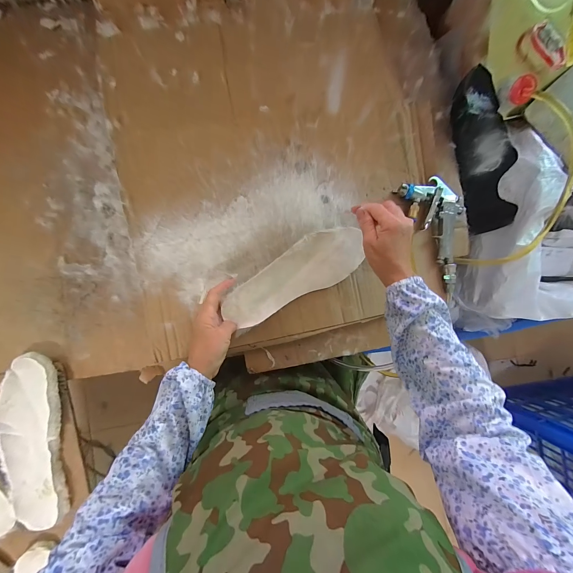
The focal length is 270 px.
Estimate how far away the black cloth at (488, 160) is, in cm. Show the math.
Edges: (470, 70), (500, 228)
Physical size ≈ 31.3 cm
Size in pixels = √((500 - 470)² + (228 - 70)²) = 161 px
Distance = focal length × physical size / size in pixels = 270 × 31.3 / 161 = 52.5 cm
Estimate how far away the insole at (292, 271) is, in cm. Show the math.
Edges: (220, 311), (362, 238)
Physical size ≈ 26.9 cm
Size in pixels = √((362 - 220)² + (311 - 238)²) = 160 px
Distance = focal length × physical size / size in pixels = 270 × 26.9 / 160 = 45.4 cm
